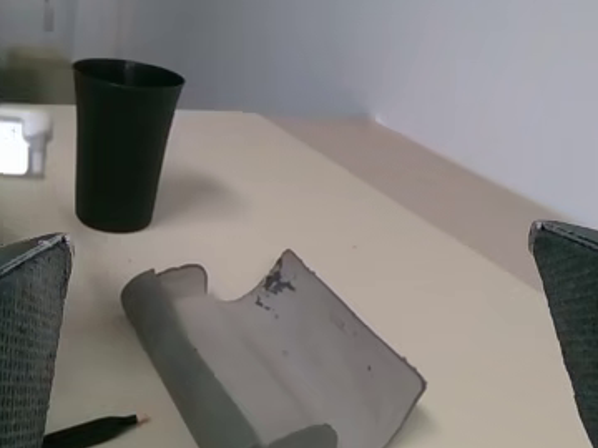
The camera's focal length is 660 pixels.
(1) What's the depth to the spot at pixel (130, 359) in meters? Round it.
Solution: 0.35 metres.
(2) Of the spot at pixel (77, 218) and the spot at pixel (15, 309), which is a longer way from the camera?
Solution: The spot at pixel (77, 218).
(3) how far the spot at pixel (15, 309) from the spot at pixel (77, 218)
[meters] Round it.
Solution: 0.43 metres.
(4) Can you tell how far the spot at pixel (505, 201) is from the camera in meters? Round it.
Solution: 0.75 metres.
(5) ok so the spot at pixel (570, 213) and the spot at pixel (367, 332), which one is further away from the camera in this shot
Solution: The spot at pixel (570, 213).
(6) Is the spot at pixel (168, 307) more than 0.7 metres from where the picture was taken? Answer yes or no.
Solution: No.
